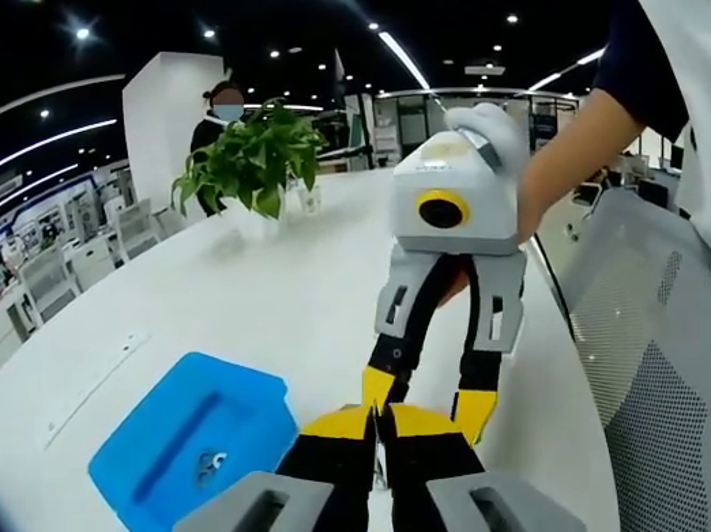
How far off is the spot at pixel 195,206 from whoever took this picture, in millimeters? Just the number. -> 2600
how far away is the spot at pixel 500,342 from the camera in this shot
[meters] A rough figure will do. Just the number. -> 0.14
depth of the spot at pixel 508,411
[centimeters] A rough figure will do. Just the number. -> 19
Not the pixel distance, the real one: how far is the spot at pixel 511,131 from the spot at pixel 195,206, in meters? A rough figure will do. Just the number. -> 3.08
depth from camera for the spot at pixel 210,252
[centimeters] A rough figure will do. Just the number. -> 69
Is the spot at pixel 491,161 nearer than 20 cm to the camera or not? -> Yes.
